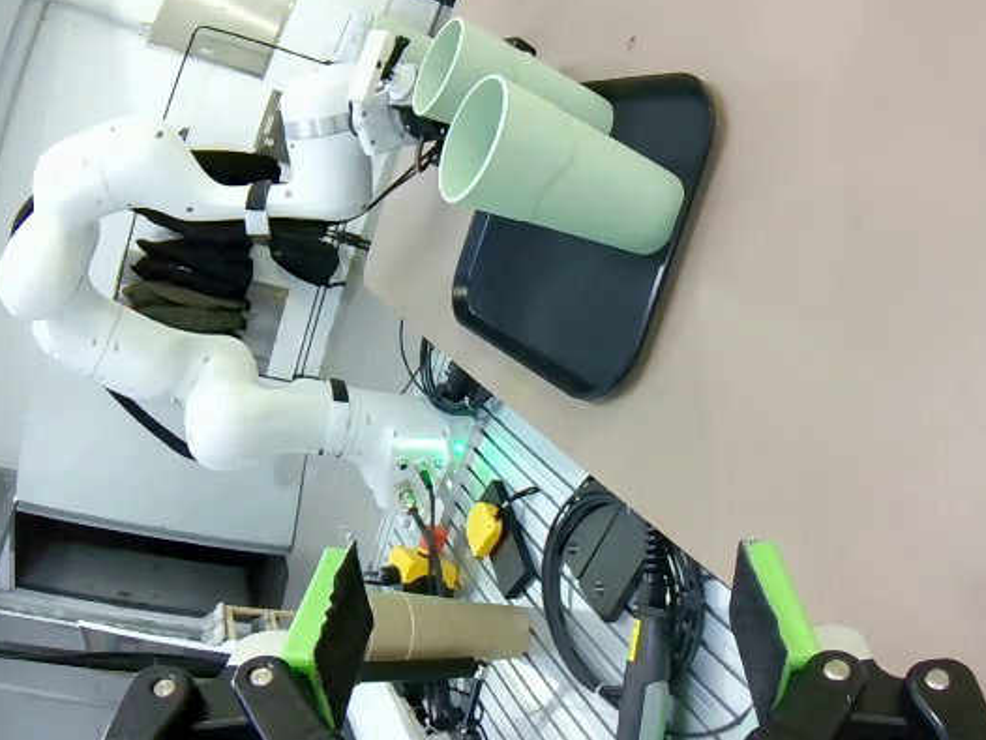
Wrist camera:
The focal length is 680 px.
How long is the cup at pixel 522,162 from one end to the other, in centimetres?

16.8

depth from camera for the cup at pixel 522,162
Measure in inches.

15.4

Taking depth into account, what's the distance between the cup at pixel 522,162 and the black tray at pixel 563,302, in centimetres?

20.2

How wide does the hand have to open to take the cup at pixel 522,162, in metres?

0.073

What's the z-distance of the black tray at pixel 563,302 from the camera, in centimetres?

57.9

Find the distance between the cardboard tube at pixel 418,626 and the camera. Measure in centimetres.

69.0

